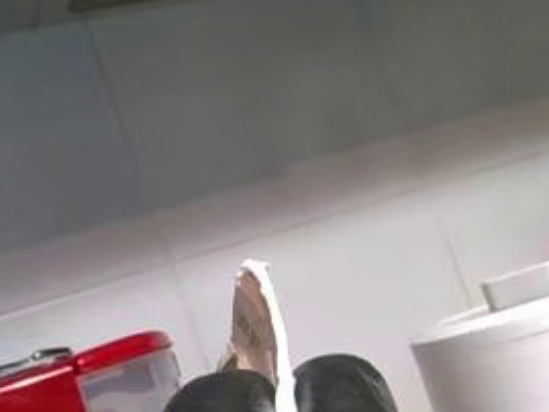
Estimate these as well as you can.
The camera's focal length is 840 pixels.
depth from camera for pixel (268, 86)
Roughly 83.2cm.
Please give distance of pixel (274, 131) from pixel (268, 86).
That's roughly 4.7cm.
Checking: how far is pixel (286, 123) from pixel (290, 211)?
My estimate is 9.1cm.
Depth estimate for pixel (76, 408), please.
Maybe 41.6cm.
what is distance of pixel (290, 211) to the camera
79.5cm, roughly.
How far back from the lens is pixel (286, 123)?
It's about 82.7cm away.
